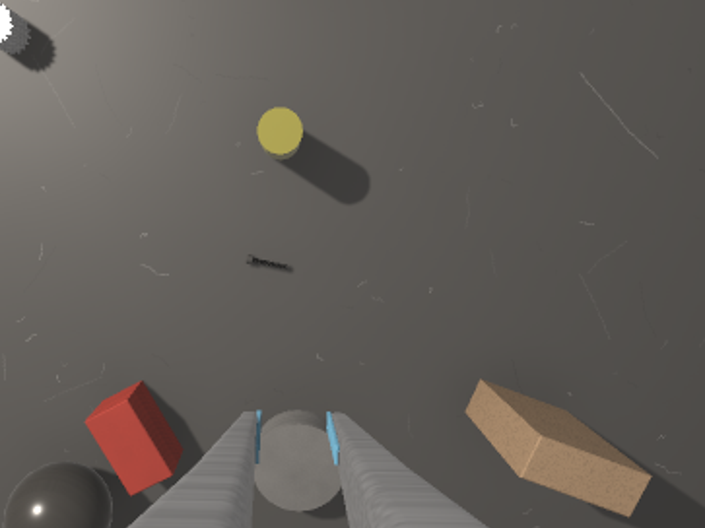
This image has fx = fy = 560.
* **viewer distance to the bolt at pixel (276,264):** 14.1 inches
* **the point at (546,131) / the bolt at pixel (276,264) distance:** 7.4 inches
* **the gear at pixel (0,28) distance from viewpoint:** 11.9 inches
